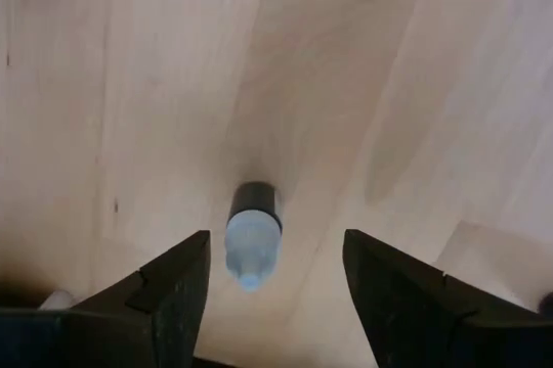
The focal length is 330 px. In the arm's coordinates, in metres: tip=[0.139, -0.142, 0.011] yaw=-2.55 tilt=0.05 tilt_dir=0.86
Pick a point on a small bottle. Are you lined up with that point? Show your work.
Small bottle: pixel (252, 238)
Where the gripper would land: (267, 245)
Offset right in the picture: about -0.004 m
Offset up in the picture: about 0.008 m
Picture right, in the arm's axes = (cos(yaw), sin(yaw)) = (cos(-2.55), sin(-2.55)) = (-0.830, -0.558)
Picture up, in the arm's axes = (-sin(yaw), cos(yaw)) = (0.558, -0.830)
Move = offset right * picture right + offset up * picture up = -0.004 * (-0.830, -0.558) + 0.008 * (0.558, -0.830) = (0.008, -0.004) m
Goal = tip + move = (0.139, -0.142) + (0.008, -0.004) = (0.147, -0.146) m
Length of the move = sqrt(0.008^2 + (-0.004)^2) = 0.009 m
Lined up (within 0.02 m)? 0.009 < 0.02, so yes
